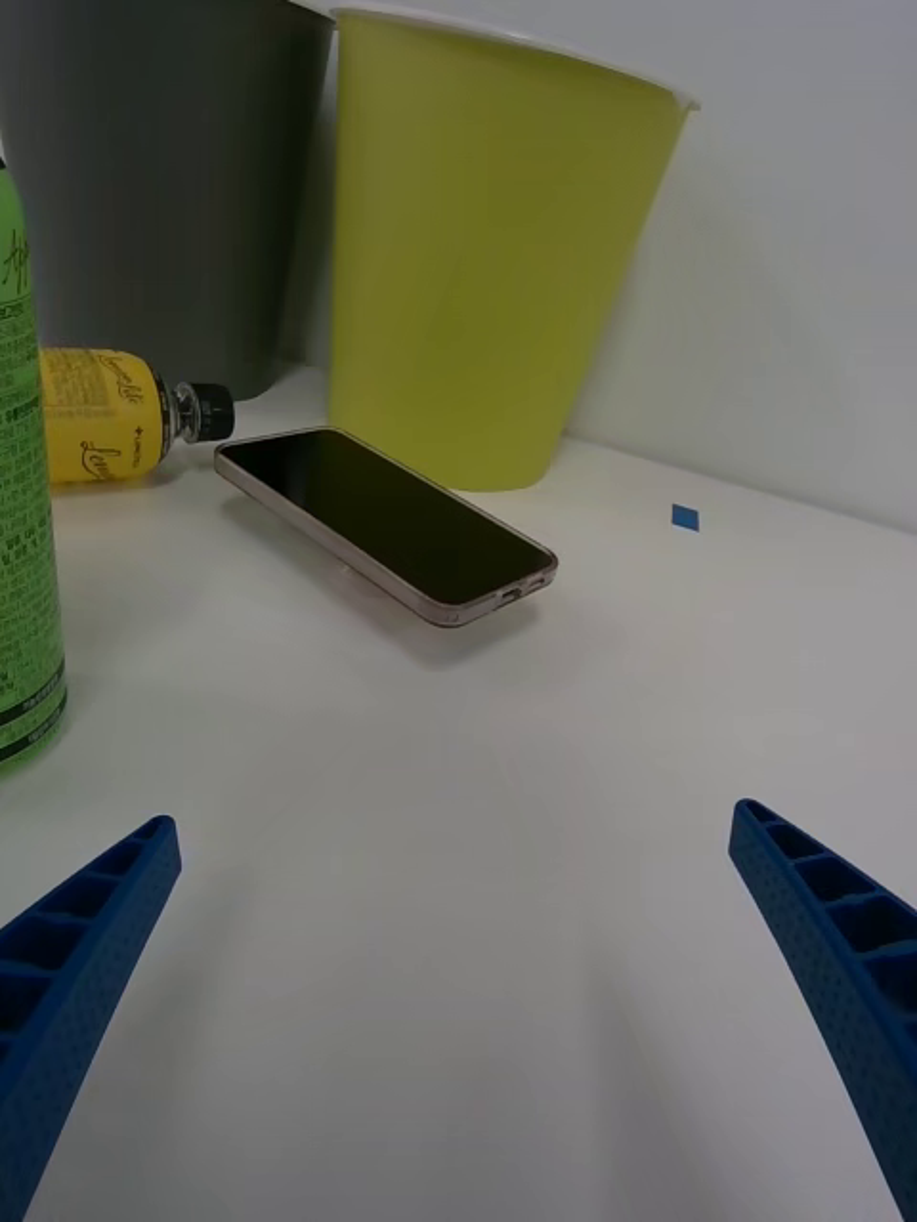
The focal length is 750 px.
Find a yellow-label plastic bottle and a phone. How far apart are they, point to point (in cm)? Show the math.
Yellow-label plastic bottle: at (94, 413), depth ≈ 35.2 cm
Phone: at (428, 548), depth ≈ 32.1 cm
Difference across the image ≈ 17.3 cm
Depth difference = 35.2 − 32.1 = 3.1 cm
Distance = √(difference across the image² + depth difference²) = √(17.3² + 3.1²) = 17.6 cm
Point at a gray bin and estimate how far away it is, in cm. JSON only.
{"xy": [163, 184], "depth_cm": 41.7}
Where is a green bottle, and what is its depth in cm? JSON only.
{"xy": [33, 694], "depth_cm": 21.9}
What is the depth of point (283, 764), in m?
0.255
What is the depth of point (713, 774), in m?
0.297
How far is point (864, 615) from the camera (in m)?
0.450
